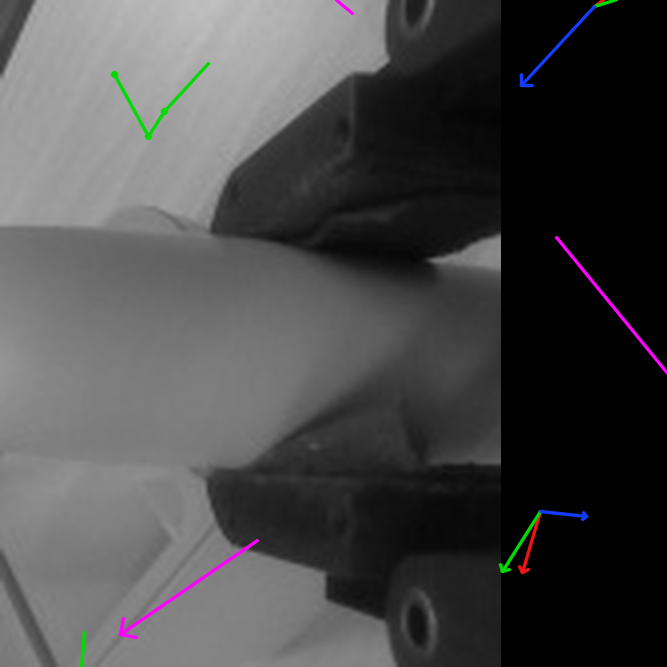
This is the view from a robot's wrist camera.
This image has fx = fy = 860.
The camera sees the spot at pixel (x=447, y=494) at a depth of 7.3 cm.
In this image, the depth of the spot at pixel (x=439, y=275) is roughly 9.8 cm.
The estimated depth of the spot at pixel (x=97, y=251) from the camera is 8.4 cm.
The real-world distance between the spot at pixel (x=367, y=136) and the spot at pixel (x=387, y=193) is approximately 0.8 cm.
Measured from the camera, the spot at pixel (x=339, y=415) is 9.0 cm away.
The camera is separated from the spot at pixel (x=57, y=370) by 8.0 cm.
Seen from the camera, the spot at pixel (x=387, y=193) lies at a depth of 8.2 cm.
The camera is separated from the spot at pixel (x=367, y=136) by 7.6 cm.
